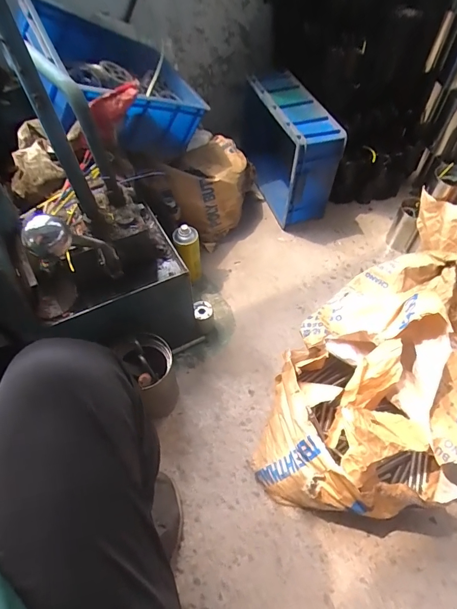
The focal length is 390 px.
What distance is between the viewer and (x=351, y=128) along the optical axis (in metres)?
1.17

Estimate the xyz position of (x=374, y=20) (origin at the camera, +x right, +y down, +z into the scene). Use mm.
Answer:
(381, -741, 1014)

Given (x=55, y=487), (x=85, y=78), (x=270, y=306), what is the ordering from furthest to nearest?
(x=270, y=306) > (x=85, y=78) > (x=55, y=487)

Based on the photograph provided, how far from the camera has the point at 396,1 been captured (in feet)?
3.24

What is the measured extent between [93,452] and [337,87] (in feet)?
3.70

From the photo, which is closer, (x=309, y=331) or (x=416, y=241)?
(x=309, y=331)

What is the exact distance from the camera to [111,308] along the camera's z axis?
73.0 cm

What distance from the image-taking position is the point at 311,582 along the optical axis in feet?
2.28

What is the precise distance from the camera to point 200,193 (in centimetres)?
106.1

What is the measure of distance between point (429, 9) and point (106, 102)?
2.905ft

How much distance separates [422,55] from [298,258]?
0.65 m

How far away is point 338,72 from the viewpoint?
1077mm

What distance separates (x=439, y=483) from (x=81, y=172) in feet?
2.65

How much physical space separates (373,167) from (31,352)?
42.76 inches

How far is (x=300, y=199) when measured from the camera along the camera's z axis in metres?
1.10

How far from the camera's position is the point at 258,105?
1.13m

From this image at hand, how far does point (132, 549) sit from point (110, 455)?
9.5cm

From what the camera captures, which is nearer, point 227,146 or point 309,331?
point 309,331

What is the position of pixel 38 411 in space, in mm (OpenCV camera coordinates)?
(-198, 112, 406)

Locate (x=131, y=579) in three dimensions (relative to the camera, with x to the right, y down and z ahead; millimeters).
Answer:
(-96, 272, 385)

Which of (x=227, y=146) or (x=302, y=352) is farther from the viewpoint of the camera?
(x=227, y=146)

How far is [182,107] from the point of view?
925mm

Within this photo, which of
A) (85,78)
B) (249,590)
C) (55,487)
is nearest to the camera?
(55,487)
